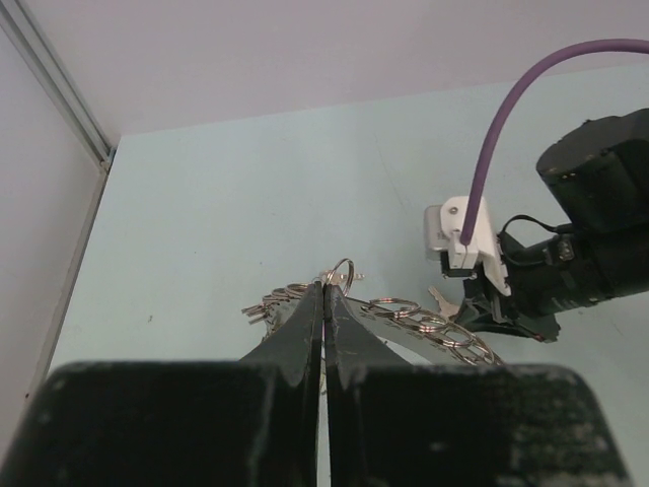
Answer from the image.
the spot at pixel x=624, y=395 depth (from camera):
14.4 inches
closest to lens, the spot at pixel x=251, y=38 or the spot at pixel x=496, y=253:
The spot at pixel x=496, y=253
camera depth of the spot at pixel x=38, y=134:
21.2 inches
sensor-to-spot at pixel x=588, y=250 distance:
11.0 inches
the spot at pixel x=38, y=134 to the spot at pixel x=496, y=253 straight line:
23.6 inches
